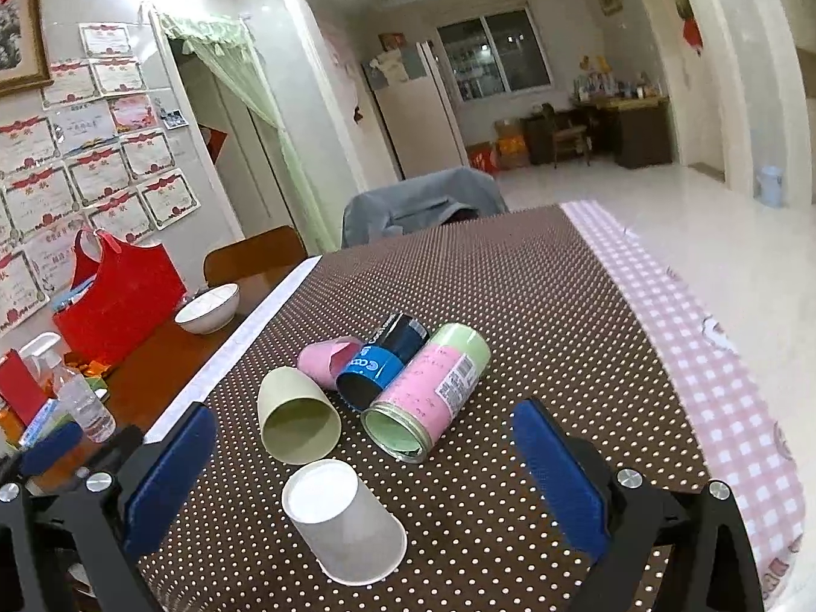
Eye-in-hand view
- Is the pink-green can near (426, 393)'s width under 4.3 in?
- yes
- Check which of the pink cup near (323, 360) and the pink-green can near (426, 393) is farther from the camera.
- the pink cup
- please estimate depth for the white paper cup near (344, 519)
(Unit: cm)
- Around 19.7 cm.
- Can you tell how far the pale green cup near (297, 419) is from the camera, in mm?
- About 384 mm.
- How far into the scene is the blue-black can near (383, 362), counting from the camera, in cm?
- Maybe 36.9 cm.
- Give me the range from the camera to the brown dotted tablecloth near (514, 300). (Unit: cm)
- The depth is 48.4 cm.
